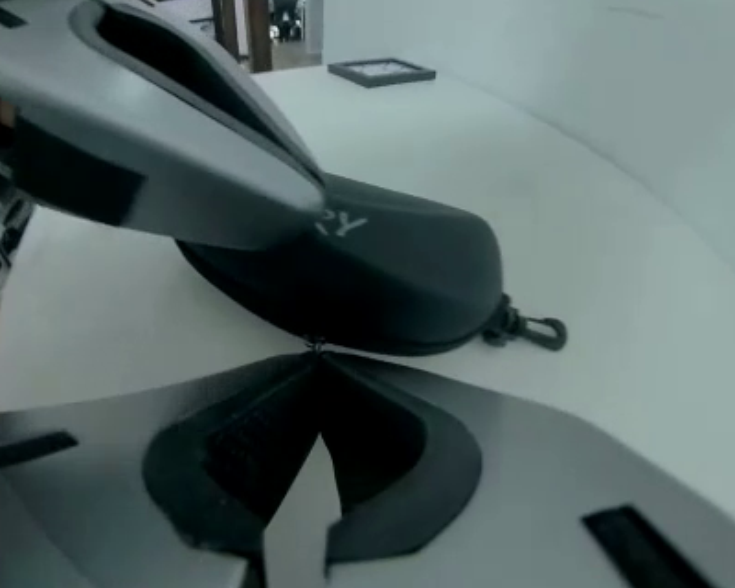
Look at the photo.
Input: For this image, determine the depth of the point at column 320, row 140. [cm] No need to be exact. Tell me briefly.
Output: Its depth is about 24 centimeters.
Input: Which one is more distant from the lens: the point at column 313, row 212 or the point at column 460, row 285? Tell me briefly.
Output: Looks like the point at column 460, row 285.
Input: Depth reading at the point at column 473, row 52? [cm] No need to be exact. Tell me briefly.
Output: It's roughly 34 centimeters from the lens.
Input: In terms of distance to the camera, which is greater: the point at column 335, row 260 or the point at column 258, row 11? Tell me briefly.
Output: The point at column 258, row 11 is more distant.
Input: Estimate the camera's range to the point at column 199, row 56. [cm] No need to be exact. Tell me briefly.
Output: About 5 centimeters from the camera.
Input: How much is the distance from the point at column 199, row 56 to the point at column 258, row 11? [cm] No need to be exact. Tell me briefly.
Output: Estimated: 215 centimeters.
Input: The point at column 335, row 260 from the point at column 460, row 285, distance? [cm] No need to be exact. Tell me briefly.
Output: Roughly 4 centimeters in a straight line.
